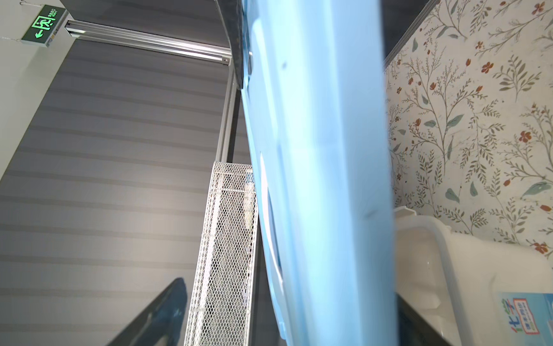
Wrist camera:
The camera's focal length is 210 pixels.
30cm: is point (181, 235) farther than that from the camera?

Yes.

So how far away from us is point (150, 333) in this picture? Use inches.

2.8in.

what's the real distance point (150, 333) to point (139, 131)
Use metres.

0.634m.

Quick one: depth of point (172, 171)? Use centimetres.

56.9cm.

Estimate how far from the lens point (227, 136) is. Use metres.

0.617m.

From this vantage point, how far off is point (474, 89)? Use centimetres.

36.8cm.

